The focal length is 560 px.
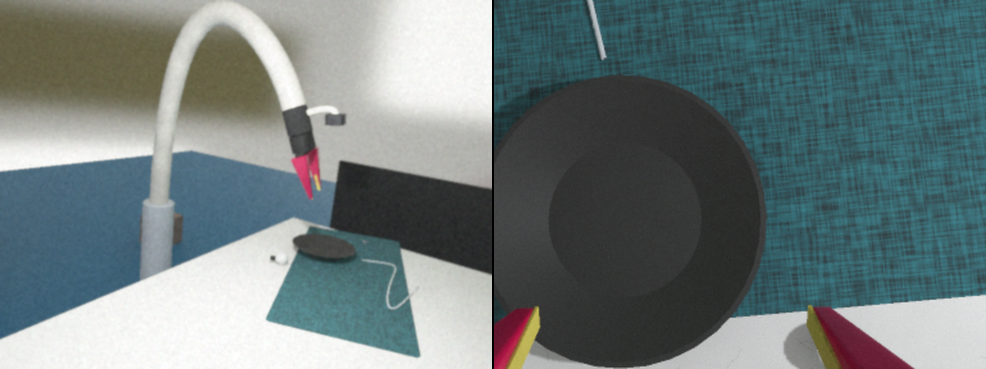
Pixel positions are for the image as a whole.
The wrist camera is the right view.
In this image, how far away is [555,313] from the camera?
0.913 ft

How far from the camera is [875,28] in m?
0.317

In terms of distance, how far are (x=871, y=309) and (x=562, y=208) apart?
0.570 feet

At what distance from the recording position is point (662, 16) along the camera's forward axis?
309 millimetres

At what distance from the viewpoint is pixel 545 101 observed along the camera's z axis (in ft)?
0.915

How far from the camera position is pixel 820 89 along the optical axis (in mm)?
312

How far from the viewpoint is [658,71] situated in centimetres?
30.7

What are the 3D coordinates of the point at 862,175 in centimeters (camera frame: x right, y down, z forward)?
(6.6, -0.4, 30.9)

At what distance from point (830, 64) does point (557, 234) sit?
0.576ft

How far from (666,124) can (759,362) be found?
0.444 ft

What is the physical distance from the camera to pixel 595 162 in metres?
0.296

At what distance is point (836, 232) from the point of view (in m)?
0.306

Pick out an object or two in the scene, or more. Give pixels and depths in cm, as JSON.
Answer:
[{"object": "plate", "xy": [621, 220], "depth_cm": 29.5}]

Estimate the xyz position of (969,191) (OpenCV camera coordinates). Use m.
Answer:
(0.122, 0.004, 0.313)

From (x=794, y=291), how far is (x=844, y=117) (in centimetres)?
9.8
